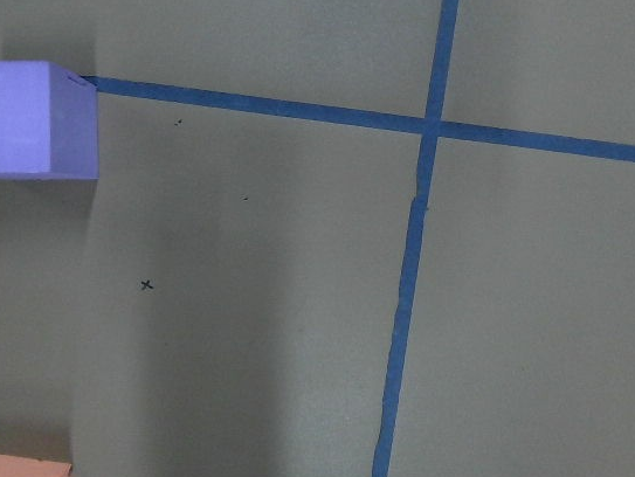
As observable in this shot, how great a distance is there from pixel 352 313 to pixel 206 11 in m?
0.213

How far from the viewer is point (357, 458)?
35.1 centimetres

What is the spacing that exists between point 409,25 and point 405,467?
28.0 cm

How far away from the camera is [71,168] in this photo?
309 mm

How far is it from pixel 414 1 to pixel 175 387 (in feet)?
0.945

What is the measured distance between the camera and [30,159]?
285mm

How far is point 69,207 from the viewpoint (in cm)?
34.6

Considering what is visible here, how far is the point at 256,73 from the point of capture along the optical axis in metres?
0.339

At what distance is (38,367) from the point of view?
1.153 ft

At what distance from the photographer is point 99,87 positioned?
34.1 centimetres

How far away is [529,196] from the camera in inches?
13.41

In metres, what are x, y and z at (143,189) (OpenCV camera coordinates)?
(-0.112, -0.031, 0.345)

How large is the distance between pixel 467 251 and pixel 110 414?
0.830 feet

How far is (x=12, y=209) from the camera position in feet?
1.137

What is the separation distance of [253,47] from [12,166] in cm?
15.7

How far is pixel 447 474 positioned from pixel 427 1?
299 millimetres

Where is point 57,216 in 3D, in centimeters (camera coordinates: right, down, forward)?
(-16.8, -1.4, 34.6)

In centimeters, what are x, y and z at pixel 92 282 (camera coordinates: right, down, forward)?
(-14.5, 2.8, 34.8)
